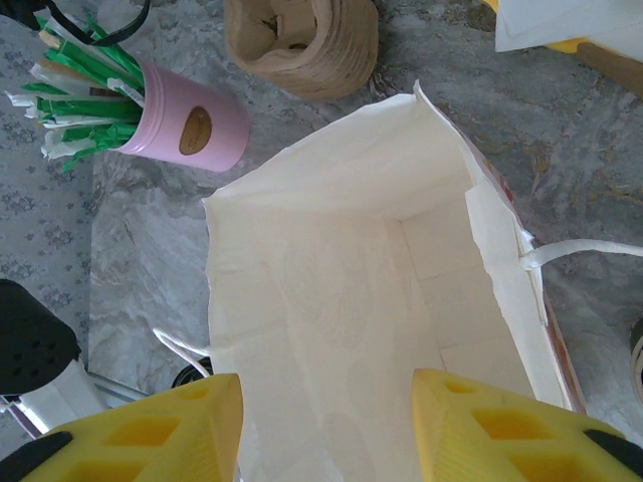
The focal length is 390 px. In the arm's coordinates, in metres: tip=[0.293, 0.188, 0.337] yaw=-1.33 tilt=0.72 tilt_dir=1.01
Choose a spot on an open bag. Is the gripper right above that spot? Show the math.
Open bag: pixel (302, 261)
Going straight down, the gripper lands at: (502, 291)
Gap right in the picture ≈ -0.094 m
Gap up in the picture ≈ 0.030 m
Picture right, in the arm's axes = (cos(yaw), sin(yaw)) = (cos(-1.33), sin(-1.33)) = (0.238, -0.971)
Picture up, in the arm's axes = (-sin(yaw), cos(yaw)) = (0.971, 0.238)
Move = gap right · picture right + gap up · picture up = -0.094 · (0.238, -0.971) + 0.030 · (0.971, 0.238) = (0.007, 0.098) m
Target = tip + move = (0.293, 0.188) + (0.007, 0.098) = (0.300, 0.286) m
Length of the move = √(0.007² + 0.098²) = 0.098 m
Lined up (within 0.02 m)? 0.098 ≥ 0.02, so no
